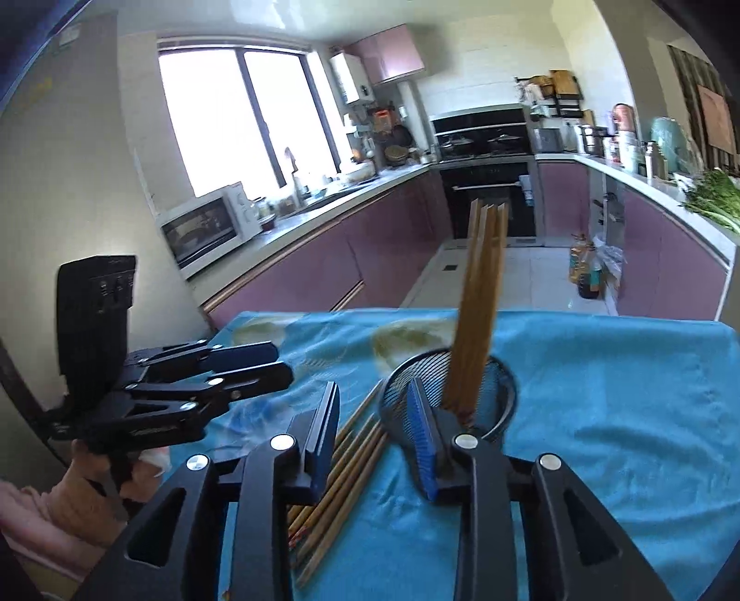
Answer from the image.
- Which is nearer in depth, point 476,545 or point 535,423?
- Point 476,545.
- Work out how far point 488,90 is from the camera's viewpoint.
- 176.8 cm.
- Tell me the distance from the viewpoint to point 301,321.
- 46.6 cm.
- Point 238,395 is how far from the camera?
- 14.5 cm.
- Is point 342,325 nearer the camera than point 429,410, or is it the reverse?
- Point 429,410.
